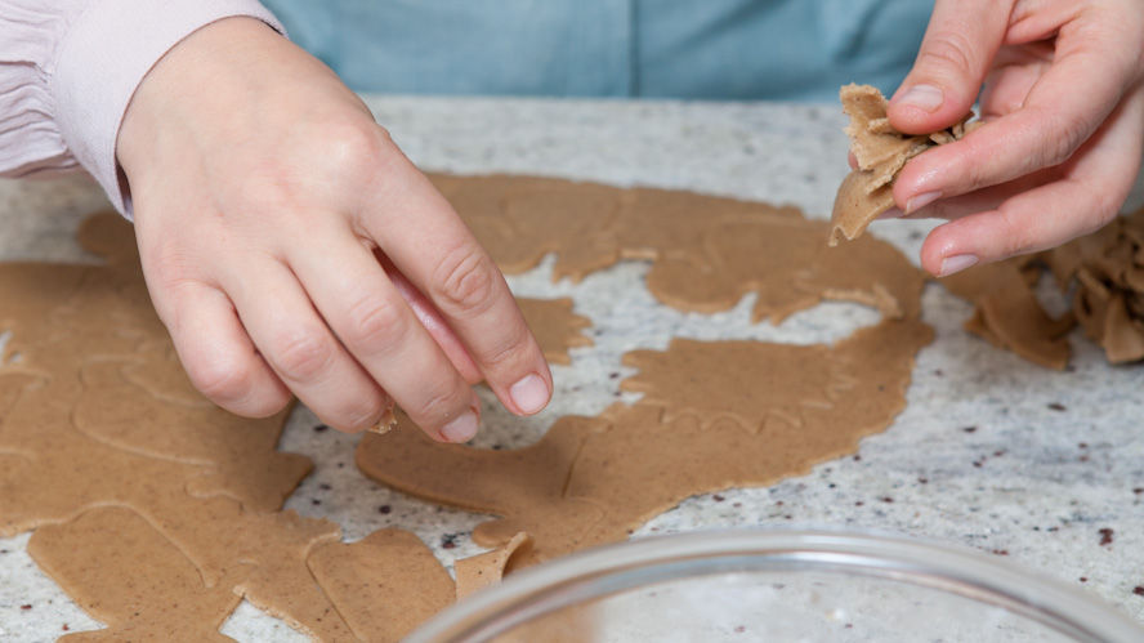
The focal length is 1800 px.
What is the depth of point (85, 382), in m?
0.660
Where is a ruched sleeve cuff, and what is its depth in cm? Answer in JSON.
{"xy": [135, 49], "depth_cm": 54.5}
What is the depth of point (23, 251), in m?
0.772
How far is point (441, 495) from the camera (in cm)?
59.0
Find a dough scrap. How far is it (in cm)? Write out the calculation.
Position in the image: (876, 159)
Endpoints: (835, 245), (888, 102)
Size in pixels = sqrt((888 - 835)**2 + (245 - 102)**2) = 153 px
True size ~ 5.0 cm
Depth = focal length * true size / size in pixels = 1800 * 5.0 / 153 = 58.8 cm
